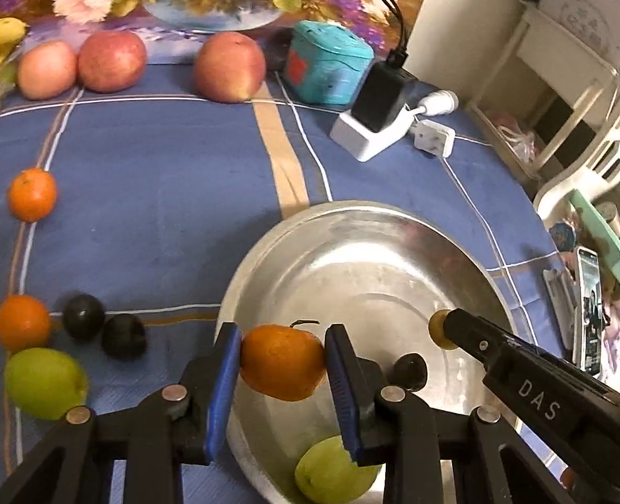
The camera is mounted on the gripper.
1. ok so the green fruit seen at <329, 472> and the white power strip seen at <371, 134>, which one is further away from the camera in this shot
The more distant is the white power strip.
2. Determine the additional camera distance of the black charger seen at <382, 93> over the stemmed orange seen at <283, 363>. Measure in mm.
by 159mm
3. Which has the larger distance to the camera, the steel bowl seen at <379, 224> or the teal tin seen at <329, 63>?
The farther one is the teal tin.
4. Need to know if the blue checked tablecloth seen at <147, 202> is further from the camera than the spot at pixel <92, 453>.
Yes
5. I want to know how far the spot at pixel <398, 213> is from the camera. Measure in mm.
The camera is 245mm from the spot at pixel <398, 213>.
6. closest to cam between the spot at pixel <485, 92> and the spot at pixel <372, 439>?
The spot at pixel <372, 439> is closer.
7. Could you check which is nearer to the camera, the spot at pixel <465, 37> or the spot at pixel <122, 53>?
The spot at pixel <122, 53>.
